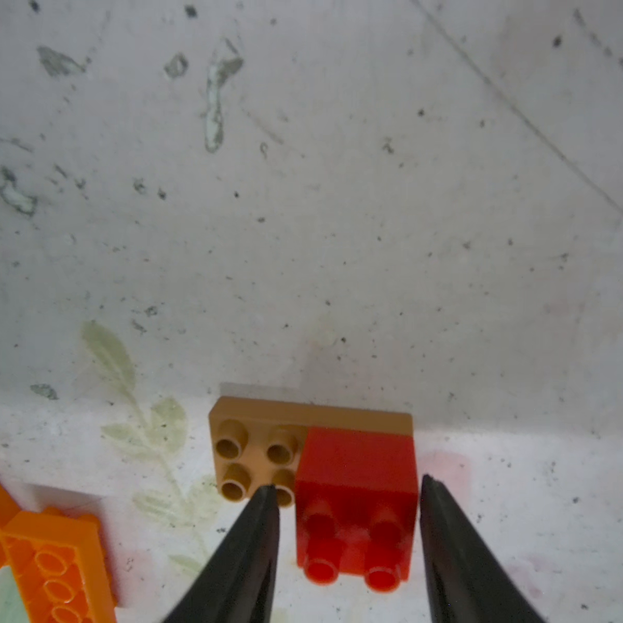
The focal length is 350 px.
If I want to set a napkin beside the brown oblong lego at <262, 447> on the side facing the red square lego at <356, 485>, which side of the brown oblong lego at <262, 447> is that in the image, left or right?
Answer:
Right
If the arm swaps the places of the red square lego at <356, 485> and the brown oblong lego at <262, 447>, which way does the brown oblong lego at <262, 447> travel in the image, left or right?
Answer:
Right
